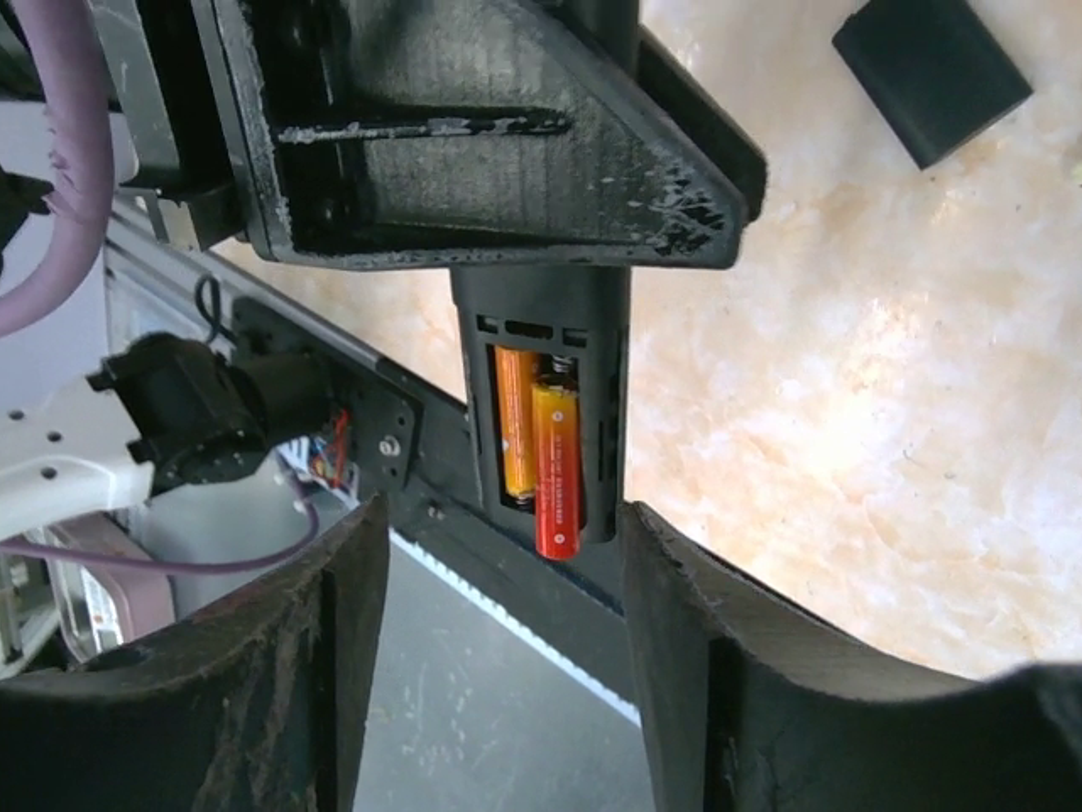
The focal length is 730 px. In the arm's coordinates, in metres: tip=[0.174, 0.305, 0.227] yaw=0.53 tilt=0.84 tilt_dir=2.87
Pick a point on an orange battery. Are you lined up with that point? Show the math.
Orange battery: at (514, 362)
Spot straight below the gripper: (567, 477)
Gap right in the image ≈ -0.011 m
Gap up in the image ≈ 0.026 m
Image right, in the arm's axes = (cos(yaw), sin(yaw)) = (cos(0.53), sin(0.53)) = (0.863, 0.506)
Image up, in the arm's axes = (-sin(yaw), cos(yaw)) = (-0.506, 0.863)
Move = gap right · image right + gap up · image up = -0.011 · (0.863, 0.506) + 0.026 · (-0.506, 0.863) = (-0.023, 0.017) m
Target = tip + move = (0.174, 0.305) + (-0.023, 0.017) = (0.151, 0.322) m
Length of the move = √((-0.023)² + 0.017²) = 0.029 m
Lined up (within 0.02 m)? 0.029 ≥ 0.02, so no
